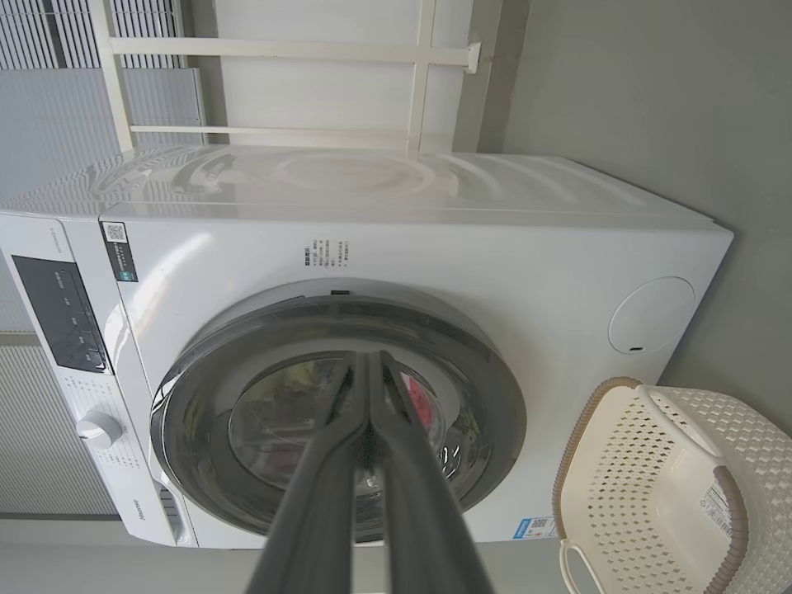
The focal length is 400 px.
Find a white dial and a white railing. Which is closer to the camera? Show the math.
White dial: at (97, 427), depth: about 52.8 cm
White railing: at (420, 54), depth: about 87.5 cm
Depths: 52.8 < 87.5
Closer: white dial
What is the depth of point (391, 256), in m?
0.398
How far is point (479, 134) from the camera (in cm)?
89.9
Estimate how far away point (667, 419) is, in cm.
35.8
